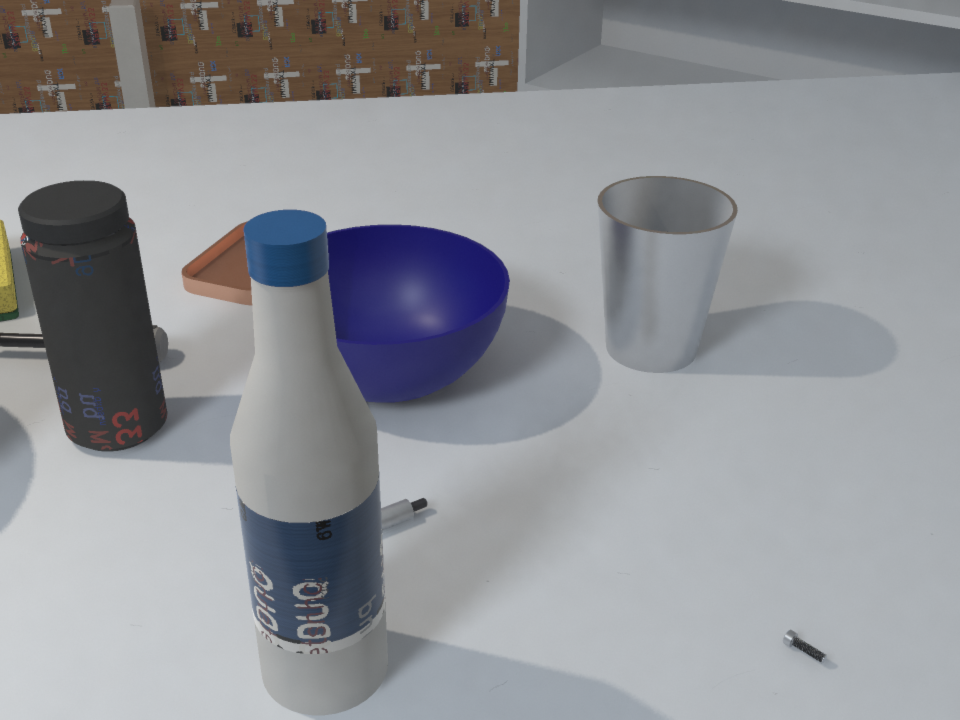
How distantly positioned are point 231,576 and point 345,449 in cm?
18.1

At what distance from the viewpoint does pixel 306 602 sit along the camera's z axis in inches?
18.46

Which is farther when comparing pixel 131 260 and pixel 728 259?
pixel 728 259

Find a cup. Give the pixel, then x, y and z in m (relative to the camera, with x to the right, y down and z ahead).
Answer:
[660,267], at (0.113, -0.058, 0.697)

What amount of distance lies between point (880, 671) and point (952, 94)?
0.89 metres

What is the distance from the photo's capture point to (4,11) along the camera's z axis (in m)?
2.69

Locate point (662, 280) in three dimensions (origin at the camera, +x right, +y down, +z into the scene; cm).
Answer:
(11.5, -5.0, 70.3)

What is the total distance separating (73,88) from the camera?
2.82 metres

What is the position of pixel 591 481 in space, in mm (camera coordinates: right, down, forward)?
(65, 71, 652)

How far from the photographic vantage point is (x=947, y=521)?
0.63 meters

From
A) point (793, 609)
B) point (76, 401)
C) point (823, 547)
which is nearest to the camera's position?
point (793, 609)

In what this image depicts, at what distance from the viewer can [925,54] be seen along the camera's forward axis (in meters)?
1.52

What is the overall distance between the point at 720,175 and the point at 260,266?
71.5 cm

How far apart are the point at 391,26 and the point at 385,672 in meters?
2.59

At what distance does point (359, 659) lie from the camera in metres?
0.50

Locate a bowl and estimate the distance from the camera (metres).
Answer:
[410,304], 0.785 metres

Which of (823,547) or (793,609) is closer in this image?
(793,609)

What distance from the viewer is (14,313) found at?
0.80 meters

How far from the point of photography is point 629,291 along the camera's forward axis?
0.72m
